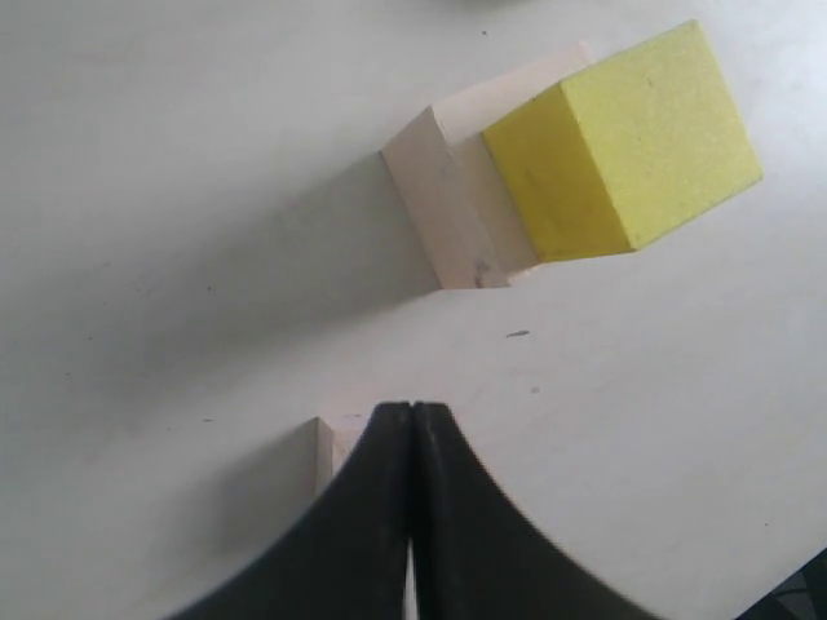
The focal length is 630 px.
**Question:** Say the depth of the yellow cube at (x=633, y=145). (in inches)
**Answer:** Around 8.1 inches.

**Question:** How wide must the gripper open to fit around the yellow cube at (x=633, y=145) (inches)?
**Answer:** Around 2.3 inches.

